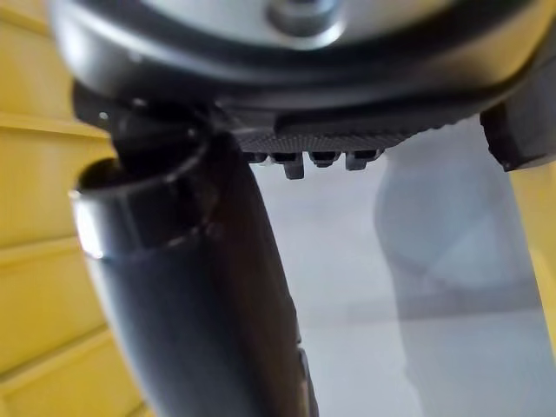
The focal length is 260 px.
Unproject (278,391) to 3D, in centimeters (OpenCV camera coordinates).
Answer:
(-0.1, 4.4, 6.7)

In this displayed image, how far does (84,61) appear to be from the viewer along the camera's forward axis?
0.049 metres

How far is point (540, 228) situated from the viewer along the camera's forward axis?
18.3 cm

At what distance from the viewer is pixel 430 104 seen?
0.068m

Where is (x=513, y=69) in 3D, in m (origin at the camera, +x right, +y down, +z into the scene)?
(0.057, -0.035, 0.064)

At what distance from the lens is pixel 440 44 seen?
58 millimetres

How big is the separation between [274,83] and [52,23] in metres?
0.041

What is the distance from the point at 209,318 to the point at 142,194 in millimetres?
29

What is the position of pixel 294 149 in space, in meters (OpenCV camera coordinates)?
(0.004, -0.022, 0.089)

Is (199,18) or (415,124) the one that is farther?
(415,124)

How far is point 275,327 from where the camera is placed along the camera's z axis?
69 mm

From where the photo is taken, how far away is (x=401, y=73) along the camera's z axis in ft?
0.204

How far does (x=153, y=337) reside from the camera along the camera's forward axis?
6.5cm

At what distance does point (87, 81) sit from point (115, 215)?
0.092 feet

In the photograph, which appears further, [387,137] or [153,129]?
[387,137]

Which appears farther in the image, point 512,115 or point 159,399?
point 512,115

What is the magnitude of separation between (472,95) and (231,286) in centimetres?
7.4

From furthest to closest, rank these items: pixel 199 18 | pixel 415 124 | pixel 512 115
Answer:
pixel 512 115 → pixel 415 124 → pixel 199 18

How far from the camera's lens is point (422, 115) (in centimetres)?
6.9

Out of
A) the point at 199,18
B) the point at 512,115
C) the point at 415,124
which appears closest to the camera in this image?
the point at 199,18

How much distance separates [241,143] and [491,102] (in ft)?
0.208

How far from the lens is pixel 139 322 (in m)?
0.063
